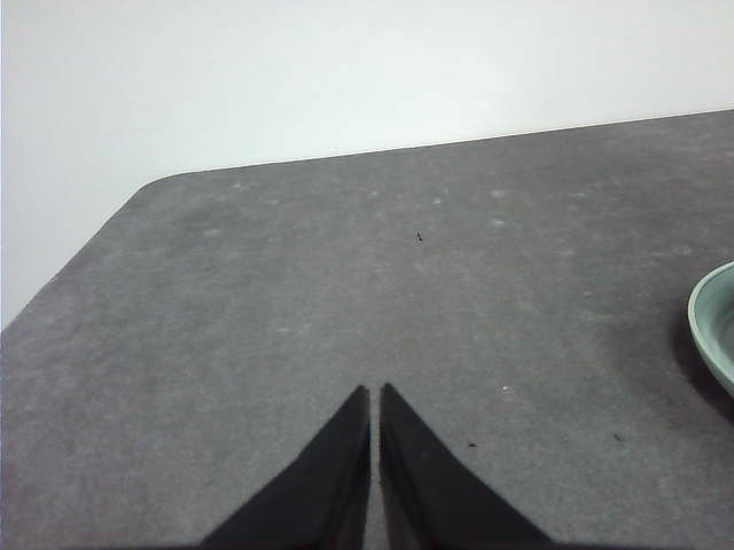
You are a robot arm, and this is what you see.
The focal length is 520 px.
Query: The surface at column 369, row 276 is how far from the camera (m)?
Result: 0.427
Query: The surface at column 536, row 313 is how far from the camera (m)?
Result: 0.360
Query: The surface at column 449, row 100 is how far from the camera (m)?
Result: 0.685
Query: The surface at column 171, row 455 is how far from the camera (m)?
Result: 0.283
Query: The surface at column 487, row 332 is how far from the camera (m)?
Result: 0.348
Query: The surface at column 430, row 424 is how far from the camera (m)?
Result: 0.283
